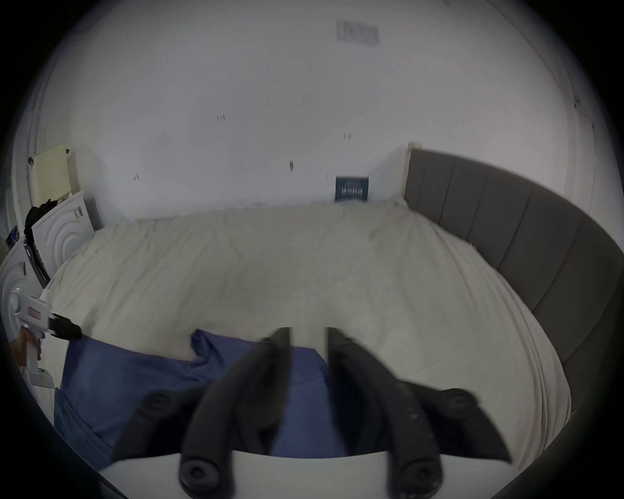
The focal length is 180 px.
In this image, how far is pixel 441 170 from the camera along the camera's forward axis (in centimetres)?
54.4

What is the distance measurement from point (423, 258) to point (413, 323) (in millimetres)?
216

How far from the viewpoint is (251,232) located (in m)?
0.59

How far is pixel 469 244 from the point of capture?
42.8 cm

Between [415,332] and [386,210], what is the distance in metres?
0.60

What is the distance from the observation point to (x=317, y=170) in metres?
0.86

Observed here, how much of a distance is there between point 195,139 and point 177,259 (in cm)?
66.3

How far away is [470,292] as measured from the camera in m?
0.30

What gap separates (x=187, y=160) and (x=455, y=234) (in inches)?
48.36

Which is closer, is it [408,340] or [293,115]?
[408,340]

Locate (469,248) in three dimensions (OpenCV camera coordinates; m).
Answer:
(0.464, -0.005, 0.413)

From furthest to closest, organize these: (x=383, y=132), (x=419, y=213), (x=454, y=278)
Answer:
(x=383, y=132) → (x=419, y=213) → (x=454, y=278)

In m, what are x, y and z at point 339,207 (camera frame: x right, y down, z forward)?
(0.121, -0.185, 0.788)

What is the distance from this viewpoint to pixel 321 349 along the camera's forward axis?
257 mm

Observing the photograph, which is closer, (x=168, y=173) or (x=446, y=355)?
(x=446, y=355)

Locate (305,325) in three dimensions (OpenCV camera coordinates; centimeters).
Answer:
(-1.2, 12.6, 29.4)

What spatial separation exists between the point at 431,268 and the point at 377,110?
0.80 meters

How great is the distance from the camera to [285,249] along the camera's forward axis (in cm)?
48.9

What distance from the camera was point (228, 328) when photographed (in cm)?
28.1

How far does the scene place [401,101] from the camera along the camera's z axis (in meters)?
0.67

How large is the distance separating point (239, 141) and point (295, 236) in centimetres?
59.5

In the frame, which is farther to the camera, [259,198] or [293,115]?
[259,198]

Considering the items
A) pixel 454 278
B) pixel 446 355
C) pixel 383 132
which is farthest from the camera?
pixel 383 132
